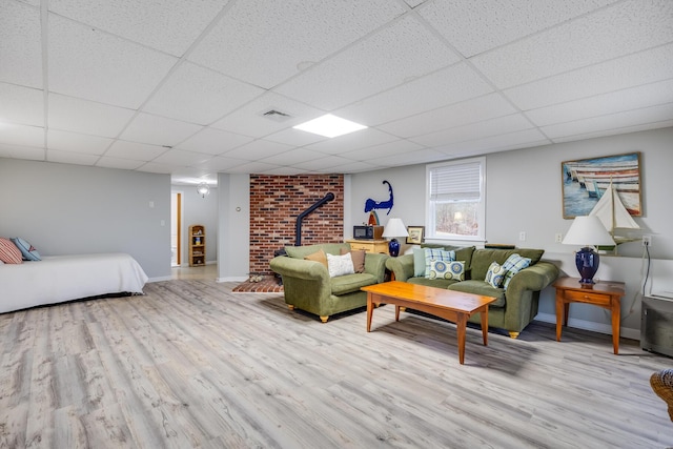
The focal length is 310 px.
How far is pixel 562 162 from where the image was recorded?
388 centimetres

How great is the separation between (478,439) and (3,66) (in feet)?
12.1

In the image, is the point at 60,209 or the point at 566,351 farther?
the point at 60,209

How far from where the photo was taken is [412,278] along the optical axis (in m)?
4.34

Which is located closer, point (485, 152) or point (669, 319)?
point (669, 319)

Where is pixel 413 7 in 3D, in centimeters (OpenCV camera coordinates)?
(36, -102, 147)

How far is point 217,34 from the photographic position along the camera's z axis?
1673 millimetres

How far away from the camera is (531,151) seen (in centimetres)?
414

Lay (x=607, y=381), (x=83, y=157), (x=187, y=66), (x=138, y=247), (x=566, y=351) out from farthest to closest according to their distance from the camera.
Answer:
(x=138, y=247) → (x=83, y=157) → (x=566, y=351) → (x=607, y=381) → (x=187, y=66)

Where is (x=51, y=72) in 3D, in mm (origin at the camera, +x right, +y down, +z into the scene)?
(-1898, -1014, 2072)

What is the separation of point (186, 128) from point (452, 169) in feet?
12.5

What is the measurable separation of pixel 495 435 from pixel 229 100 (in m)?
2.98

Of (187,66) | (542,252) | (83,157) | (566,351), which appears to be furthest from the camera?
(83,157)

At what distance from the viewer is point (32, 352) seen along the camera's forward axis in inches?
113

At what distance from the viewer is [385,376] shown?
2475 mm

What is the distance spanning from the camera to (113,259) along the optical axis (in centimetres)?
506

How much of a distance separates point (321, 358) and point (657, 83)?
11.0 ft

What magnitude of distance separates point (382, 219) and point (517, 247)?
2.36 meters

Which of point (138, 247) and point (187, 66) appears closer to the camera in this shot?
point (187, 66)

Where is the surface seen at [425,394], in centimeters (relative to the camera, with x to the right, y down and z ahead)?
(63, 121, 222)

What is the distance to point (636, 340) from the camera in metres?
3.30

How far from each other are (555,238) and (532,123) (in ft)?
5.35

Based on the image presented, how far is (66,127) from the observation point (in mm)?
3311
